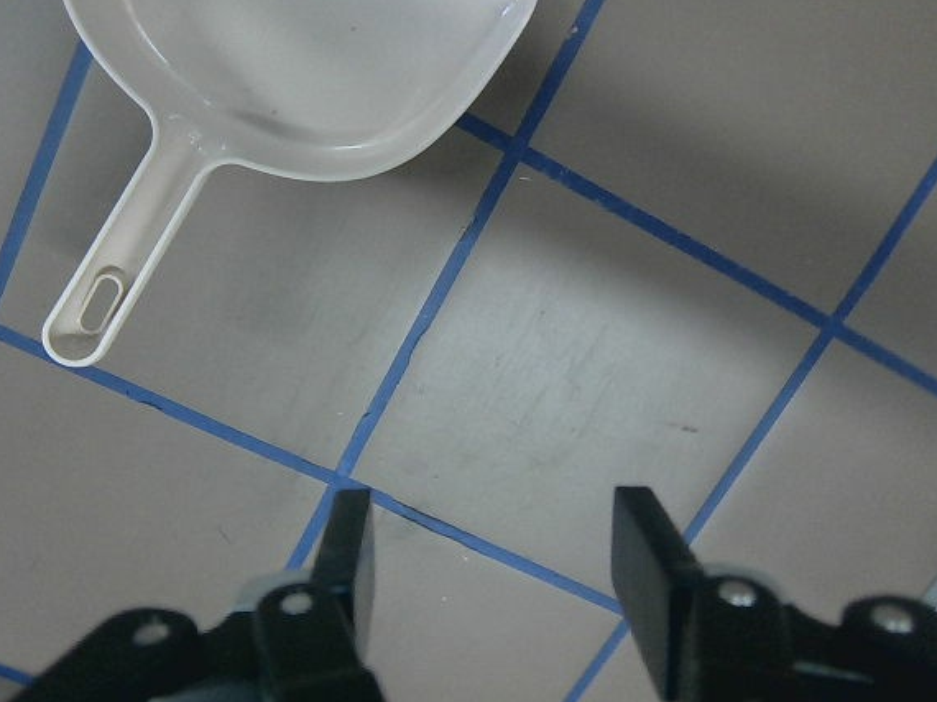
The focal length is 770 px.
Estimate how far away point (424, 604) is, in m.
0.535
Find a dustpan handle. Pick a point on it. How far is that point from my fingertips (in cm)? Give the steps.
Where the fingertips would meet: pixel (496, 518), depth ≈ 15.9 cm
Dustpan handle: pixel (83, 326), depth ≈ 39.0 cm
Ahead = object depth − fingertip depth = 39.0 − 15.9 = 23.1 cm
Right of the fingertips ≈ -19.3 cm
Down from the fingertips ≈ -4.1 cm
Distance = √(ahead² + right² + down²) = √(23.1² + (-19.3)² + (-4.1)²) = 30.4 cm
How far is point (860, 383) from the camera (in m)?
0.506
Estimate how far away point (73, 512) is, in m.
0.497
